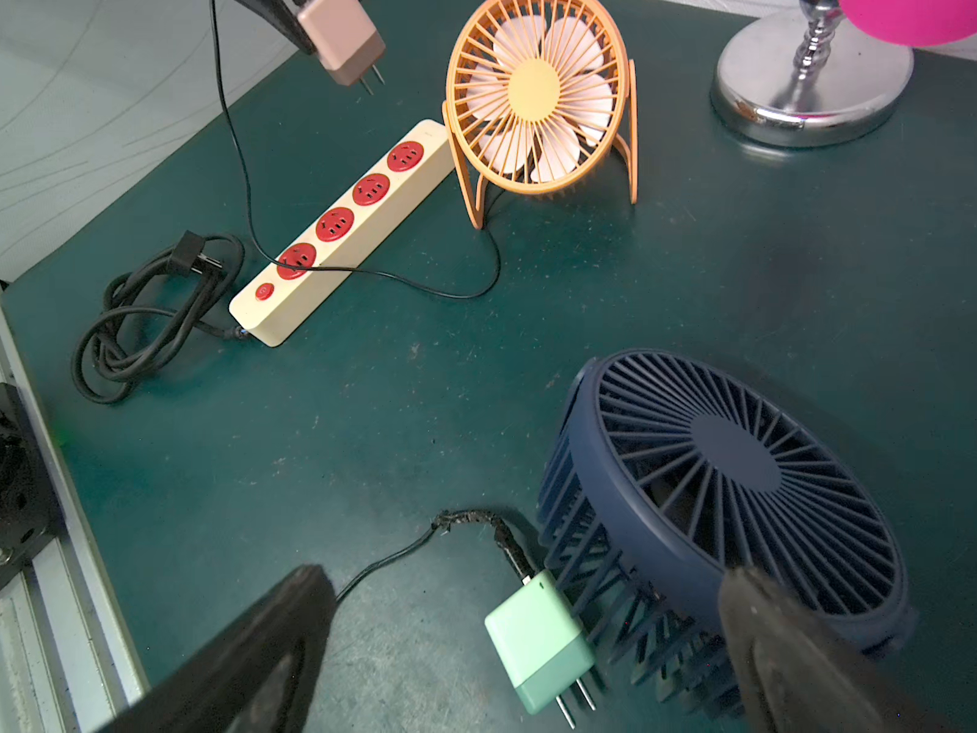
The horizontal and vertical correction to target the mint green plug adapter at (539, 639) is 1.0 centimetres right and 12.3 centimetres down.
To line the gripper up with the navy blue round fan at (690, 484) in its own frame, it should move 6.8 centimetres right and 2.7 centimetres down.
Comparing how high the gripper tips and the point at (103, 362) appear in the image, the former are lower.
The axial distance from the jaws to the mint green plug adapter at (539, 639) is 6.4 centimetres.
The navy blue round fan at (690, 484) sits 9.7 centimetres from the gripper's fingertips.
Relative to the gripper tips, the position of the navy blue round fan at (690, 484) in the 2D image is higher.
